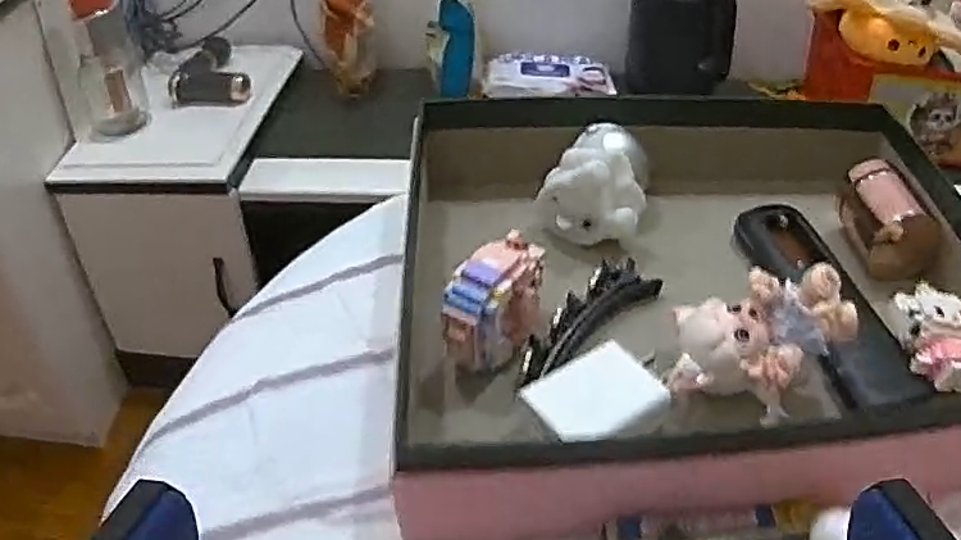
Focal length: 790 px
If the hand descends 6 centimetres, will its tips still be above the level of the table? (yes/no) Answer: yes
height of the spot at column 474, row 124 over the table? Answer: 4.4 centimetres
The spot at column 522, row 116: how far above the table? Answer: 4.8 centimetres
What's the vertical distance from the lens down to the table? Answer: 26.0 centimetres
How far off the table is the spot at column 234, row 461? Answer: 0.0 centimetres
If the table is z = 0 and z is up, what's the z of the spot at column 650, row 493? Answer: 2.8 centimetres
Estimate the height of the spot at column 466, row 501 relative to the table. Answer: 2.9 centimetres
